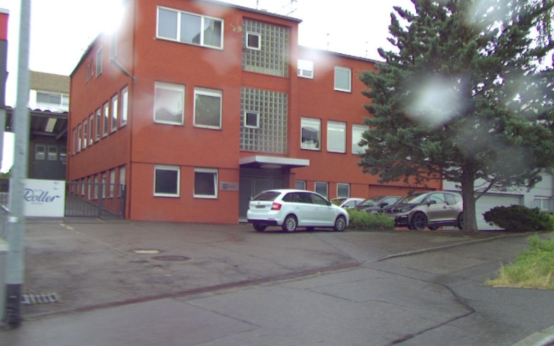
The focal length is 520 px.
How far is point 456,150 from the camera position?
16384mm

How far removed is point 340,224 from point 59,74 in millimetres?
32416

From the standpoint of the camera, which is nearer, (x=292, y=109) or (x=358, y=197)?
(x=292, y=109)

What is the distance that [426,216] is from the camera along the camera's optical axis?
21028 mm

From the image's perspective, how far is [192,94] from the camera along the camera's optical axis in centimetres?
2163

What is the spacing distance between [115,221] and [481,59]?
493 inches

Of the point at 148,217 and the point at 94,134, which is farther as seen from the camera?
the point at 94,134

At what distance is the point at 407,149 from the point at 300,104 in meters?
12.0

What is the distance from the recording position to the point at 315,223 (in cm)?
1842

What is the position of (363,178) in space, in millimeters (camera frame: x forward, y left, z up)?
(30056, -4811, -301)

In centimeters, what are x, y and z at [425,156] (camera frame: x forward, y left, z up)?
(1815, -496, 51)

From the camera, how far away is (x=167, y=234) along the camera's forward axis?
1448 cm

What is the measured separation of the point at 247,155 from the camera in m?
22.1

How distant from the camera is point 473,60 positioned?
46.4ft

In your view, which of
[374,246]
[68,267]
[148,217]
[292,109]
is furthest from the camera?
[292,109]

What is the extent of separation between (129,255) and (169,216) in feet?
38.4

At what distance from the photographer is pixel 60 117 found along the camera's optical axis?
1575 inches

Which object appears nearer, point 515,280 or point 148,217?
point 515,280

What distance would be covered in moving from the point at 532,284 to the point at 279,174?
16.9 metres

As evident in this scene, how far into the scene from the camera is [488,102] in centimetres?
1538

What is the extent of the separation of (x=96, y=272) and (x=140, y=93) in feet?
45.7

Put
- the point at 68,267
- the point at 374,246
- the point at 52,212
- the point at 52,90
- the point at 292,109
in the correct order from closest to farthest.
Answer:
the point at 68,267 → the point at 374,246 → the point at 52,212 → the point at 292,109 → the point at 52,90

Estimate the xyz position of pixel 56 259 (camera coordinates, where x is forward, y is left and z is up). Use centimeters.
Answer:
(848, 378, -141)
